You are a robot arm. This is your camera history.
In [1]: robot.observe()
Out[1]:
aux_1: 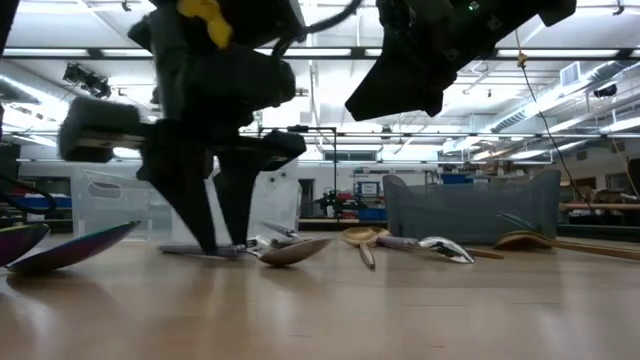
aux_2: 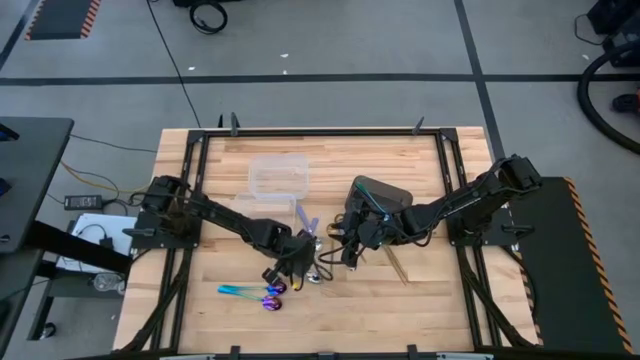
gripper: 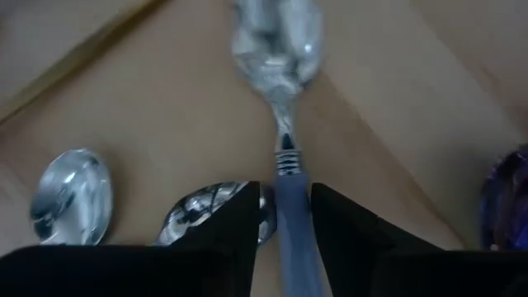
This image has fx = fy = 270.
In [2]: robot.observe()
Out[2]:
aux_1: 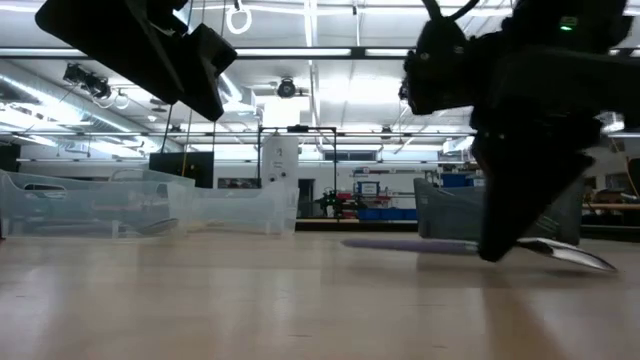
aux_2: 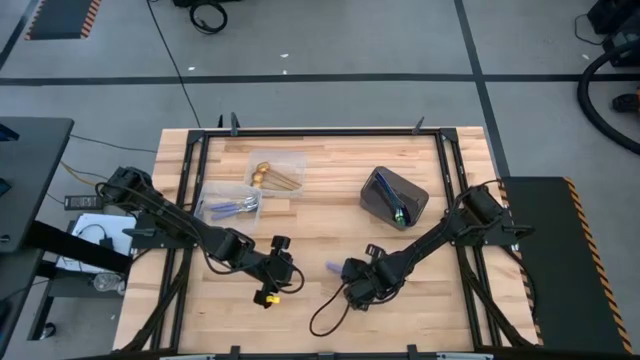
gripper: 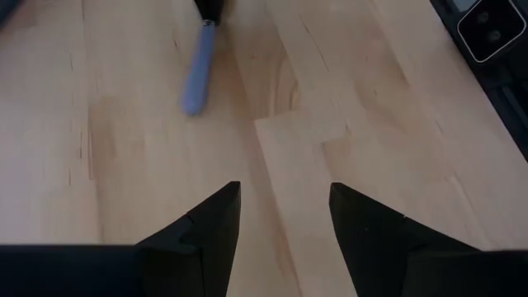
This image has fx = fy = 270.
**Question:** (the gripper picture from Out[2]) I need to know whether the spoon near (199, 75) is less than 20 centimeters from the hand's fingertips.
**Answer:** yep

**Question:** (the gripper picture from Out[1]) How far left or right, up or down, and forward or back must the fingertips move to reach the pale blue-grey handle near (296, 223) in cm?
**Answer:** 0.1 centimeters right, 0.4 centimeters down and 1.2 centimeters back to reach the pale blue-grey handle near (296, 223).

